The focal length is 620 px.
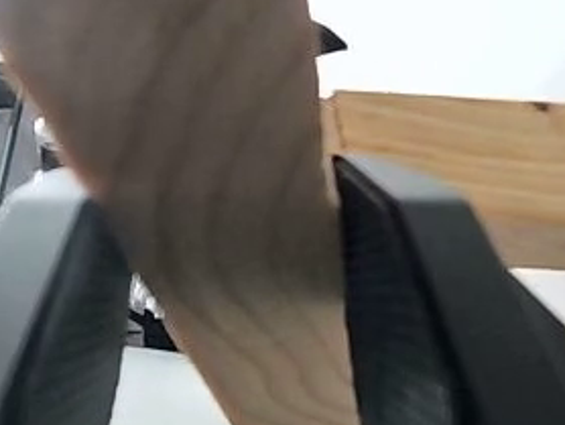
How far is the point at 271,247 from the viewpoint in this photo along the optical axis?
84 mm

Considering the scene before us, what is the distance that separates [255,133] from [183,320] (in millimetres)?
38

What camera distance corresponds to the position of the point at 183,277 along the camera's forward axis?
0.087m

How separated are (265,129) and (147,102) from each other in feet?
0.046

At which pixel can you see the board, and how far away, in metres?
(167, 43), 0.063 metres

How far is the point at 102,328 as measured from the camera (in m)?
0.075

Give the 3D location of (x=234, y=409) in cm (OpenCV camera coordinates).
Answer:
(-0.9, 3.7, 12.2)

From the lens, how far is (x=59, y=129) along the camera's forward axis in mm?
67

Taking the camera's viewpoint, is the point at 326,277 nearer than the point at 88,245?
No

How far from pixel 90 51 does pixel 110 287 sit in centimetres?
3.0

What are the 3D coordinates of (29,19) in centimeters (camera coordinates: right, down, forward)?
(-2.6, -2.0, 5.9)

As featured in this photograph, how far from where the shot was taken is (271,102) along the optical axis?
6.9 centimetres

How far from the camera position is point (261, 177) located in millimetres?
75

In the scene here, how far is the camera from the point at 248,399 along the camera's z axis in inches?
4.68

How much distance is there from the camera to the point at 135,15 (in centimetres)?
6.0

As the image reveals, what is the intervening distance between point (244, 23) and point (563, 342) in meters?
0.045
